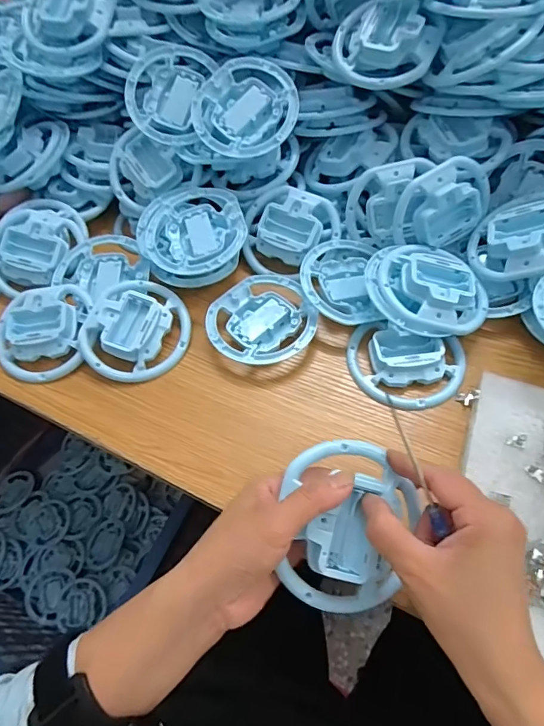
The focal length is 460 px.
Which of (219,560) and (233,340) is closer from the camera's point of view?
(219,560)

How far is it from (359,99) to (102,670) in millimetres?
547

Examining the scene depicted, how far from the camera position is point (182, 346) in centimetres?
44.4

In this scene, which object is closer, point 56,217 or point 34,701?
point 34,701

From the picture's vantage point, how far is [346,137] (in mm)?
494

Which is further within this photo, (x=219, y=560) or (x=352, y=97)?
(x=352, y=97)

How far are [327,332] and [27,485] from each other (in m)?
0.925

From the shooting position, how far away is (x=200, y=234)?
46.6 centimetres

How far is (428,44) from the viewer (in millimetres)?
419

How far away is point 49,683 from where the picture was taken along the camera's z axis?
0.248m

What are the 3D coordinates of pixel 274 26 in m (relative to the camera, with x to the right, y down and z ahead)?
(0.003, -0.350, 0.478)

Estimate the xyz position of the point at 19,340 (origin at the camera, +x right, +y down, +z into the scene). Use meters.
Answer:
(-0.238, -0.021, 0.434)

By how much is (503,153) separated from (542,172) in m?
0.050

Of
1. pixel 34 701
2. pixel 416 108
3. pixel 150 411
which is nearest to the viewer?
pixel 34 701

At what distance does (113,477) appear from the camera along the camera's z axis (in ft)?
3.485

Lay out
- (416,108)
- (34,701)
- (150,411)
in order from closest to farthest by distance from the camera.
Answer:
1. (34,701)
2. (150,411)
3. (416,108)

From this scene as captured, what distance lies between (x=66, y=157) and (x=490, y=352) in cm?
49.9

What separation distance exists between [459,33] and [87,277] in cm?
42.8

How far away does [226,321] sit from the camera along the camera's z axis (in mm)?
445

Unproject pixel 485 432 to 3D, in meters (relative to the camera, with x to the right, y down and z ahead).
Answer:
(0.175, 0.057, 0.375)

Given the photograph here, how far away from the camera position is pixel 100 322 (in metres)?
0.429

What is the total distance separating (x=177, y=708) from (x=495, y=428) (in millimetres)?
385

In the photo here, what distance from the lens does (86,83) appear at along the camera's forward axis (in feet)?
1.709
